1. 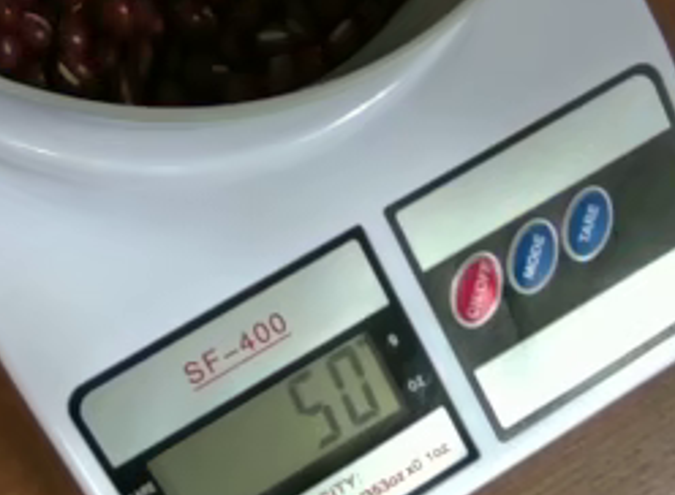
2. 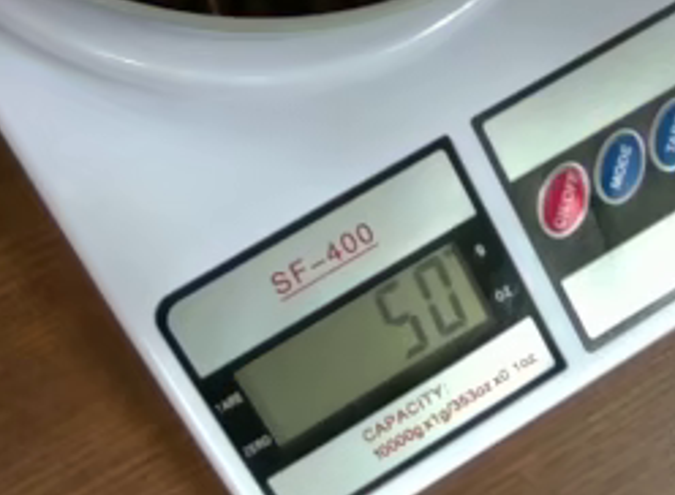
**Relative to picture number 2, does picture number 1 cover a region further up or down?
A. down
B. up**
B

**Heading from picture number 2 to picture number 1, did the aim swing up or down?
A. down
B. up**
B

